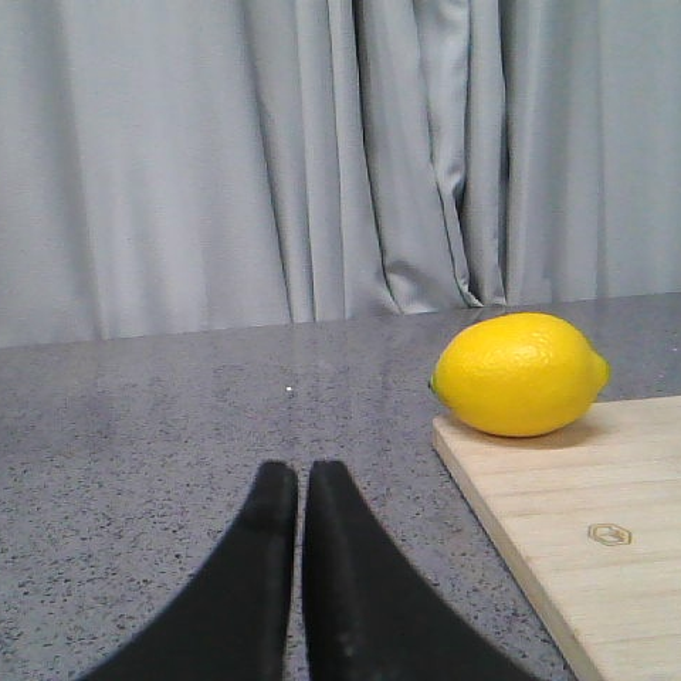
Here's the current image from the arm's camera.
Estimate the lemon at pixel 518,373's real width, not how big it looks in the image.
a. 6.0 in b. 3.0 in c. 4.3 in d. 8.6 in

b

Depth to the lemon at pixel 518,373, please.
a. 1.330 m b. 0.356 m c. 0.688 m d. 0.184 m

b

